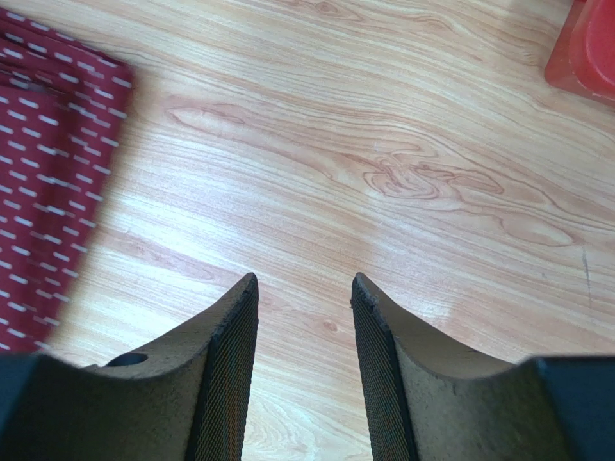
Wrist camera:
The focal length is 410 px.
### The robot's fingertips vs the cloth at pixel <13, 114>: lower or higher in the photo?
lower

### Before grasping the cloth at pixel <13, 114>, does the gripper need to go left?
yes

